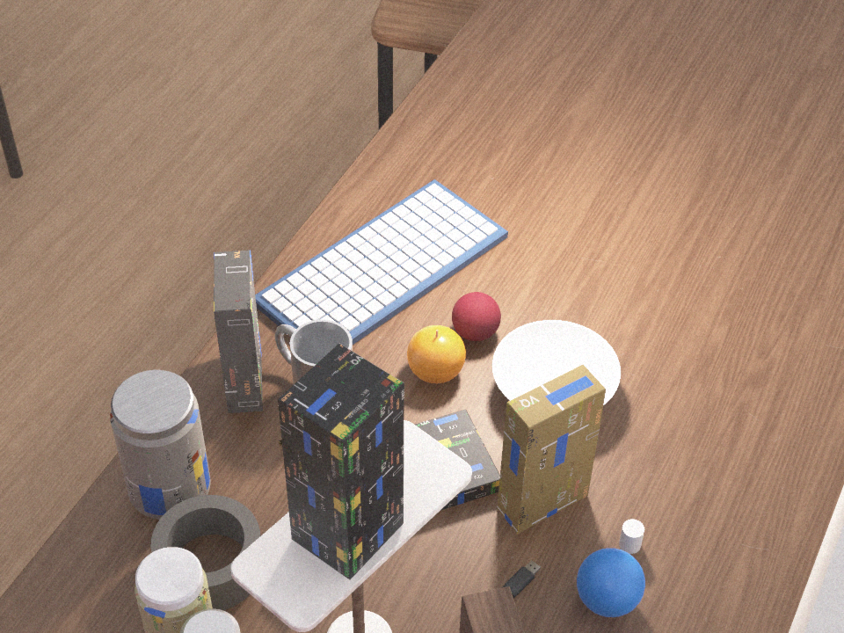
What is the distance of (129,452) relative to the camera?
1.395m

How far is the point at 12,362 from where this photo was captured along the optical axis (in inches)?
102.79

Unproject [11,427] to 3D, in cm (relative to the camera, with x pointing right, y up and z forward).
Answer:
(-72.2, -19.6, 251.1)

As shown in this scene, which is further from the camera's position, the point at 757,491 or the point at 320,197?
the point at 320,197

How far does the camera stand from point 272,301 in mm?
1664

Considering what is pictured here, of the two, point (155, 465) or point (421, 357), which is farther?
point (421, 357)

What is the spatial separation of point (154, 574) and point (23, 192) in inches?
71.48

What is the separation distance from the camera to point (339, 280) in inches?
66.44

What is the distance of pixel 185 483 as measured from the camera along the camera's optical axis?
4.722 feet

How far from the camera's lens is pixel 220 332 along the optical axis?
1473mm

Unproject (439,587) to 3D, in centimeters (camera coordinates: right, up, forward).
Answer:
(1.7, -27.2, 142.8)

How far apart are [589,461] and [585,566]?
11.8 cm

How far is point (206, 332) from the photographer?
2666 millimetres

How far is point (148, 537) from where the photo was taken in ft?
4.801

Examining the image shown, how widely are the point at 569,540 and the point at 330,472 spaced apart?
17.90 inches

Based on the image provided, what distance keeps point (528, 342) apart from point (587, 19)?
652 mm

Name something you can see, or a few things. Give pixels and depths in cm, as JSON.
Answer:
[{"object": "ball", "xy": [610, 582], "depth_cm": 136.3}, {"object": "box", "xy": [344, 459], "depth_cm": 105.8}]
